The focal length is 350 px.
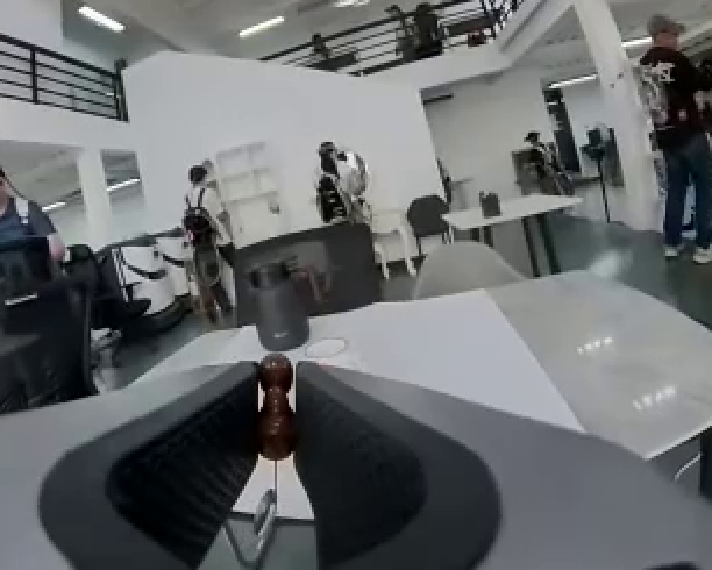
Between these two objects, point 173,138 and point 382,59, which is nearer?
point 173,138

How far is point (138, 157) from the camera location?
3.834 meters

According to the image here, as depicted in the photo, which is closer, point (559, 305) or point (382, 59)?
point (559, 305)

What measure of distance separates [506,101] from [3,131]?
21.710ft

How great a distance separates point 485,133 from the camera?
198.47 inches

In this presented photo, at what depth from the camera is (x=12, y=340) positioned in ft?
2.203

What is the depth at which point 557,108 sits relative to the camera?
492.1 centimetres

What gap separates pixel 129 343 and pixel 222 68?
10.897ft

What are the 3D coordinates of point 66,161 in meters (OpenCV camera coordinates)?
(-3.964, -1.548, 3.599)

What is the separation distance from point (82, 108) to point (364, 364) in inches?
189.76

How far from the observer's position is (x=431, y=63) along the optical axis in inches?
173.38

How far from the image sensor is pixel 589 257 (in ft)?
10.289

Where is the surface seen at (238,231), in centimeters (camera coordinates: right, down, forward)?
(-140.0, -61.6, 402.4)

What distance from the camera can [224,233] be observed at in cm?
347.7

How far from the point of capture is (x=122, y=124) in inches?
143.53

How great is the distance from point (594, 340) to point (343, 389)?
0.644 m

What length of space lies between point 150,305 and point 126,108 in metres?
2.898

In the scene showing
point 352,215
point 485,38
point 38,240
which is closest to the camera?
point 38,240

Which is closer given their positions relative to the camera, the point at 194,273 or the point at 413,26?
the point at 194,273

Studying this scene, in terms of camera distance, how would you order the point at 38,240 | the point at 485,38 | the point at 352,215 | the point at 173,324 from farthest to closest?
the point at 485,38
the point at 173,324
the point at 352,215
the point at 38,240

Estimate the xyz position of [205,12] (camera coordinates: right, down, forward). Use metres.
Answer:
(-2.974, -5.619, 5.431)

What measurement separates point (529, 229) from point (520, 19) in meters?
3.022

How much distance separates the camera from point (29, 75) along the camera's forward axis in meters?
2.354
